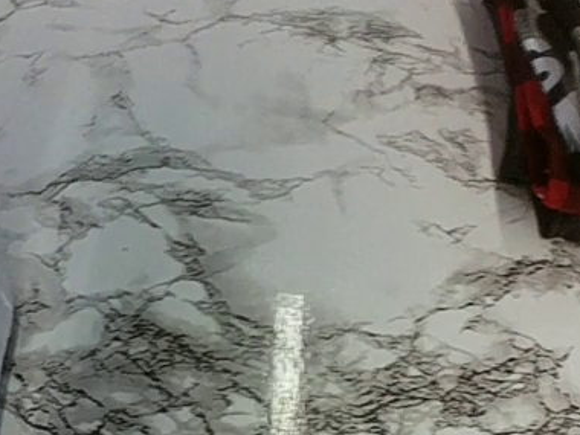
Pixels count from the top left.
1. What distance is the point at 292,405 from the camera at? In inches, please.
I'd say 8.7 in.
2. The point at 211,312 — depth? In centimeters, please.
That's 23.4 cm.
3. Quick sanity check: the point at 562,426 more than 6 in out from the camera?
yes
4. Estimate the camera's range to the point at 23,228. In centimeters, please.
23.6 cm, roughly.
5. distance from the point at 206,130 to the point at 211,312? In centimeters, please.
Somewhere around 10.1 cm.
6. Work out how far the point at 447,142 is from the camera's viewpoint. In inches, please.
Roughly 11.8 in.
